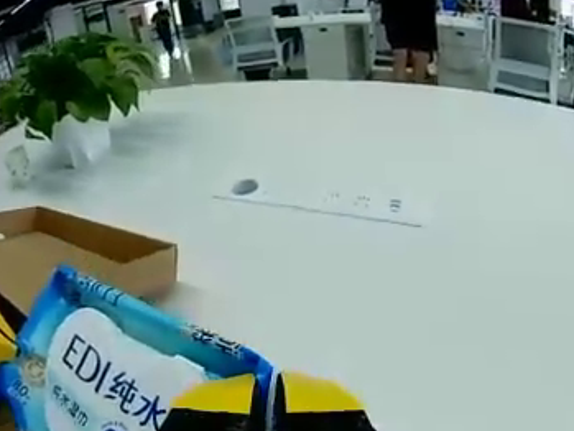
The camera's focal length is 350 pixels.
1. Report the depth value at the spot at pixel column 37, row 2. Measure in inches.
The spot at pixel column 37, row 2 sits about 168.4 in away.
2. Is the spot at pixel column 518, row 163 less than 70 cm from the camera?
Yep.
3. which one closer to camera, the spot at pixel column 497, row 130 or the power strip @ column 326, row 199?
The closer one is the power strip @ column 326, row 199.
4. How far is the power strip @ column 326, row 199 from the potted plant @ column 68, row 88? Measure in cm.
My estimate is 54.8 cm.
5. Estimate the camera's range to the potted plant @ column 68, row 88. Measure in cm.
The camera is 55.8 cm from the potted plant @ column 68, row 88.
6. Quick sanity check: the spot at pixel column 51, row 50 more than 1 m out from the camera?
Nope.
